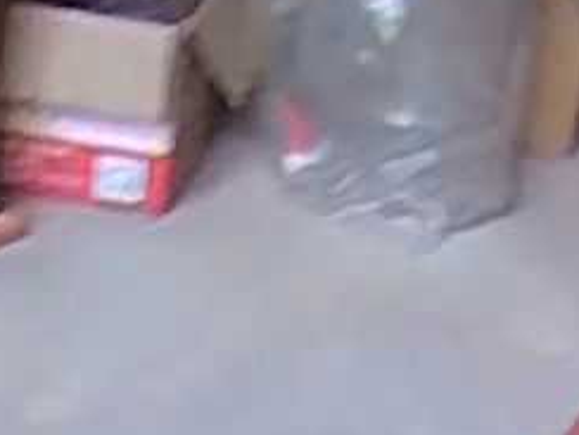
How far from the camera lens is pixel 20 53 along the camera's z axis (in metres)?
1.632

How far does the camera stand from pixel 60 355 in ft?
4.818

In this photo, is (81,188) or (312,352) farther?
(81,188)

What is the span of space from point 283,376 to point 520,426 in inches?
7.99

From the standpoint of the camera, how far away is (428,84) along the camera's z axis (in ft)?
5.566

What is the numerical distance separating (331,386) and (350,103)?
35.5 centimetres

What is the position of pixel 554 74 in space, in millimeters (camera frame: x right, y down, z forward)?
(289, -155, 1888)

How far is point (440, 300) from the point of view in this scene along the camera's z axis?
5.305ft

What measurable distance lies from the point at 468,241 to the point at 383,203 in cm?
9.4

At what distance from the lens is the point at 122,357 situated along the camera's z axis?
146.1cm

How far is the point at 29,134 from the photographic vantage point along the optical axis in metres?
1.676

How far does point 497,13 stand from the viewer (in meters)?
1.730

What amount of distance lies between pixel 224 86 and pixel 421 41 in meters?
0.216

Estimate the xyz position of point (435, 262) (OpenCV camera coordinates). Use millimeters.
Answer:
(143, 44, 1694)

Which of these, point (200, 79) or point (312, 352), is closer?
point (312, 352)

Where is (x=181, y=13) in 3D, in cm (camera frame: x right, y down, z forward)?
(-10.9, -20.6, 173.5)

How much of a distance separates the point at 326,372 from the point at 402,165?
31.5 centimetres

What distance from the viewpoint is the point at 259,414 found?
4.625 feet

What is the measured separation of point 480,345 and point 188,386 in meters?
0.282

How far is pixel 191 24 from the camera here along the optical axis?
67.28 inches
